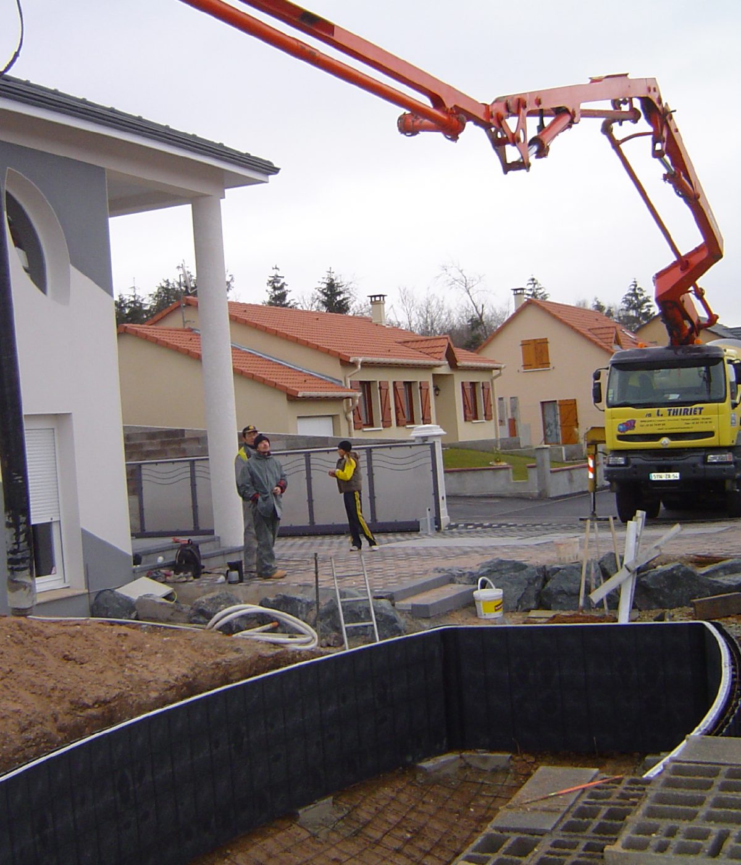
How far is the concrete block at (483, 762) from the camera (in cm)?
756.2
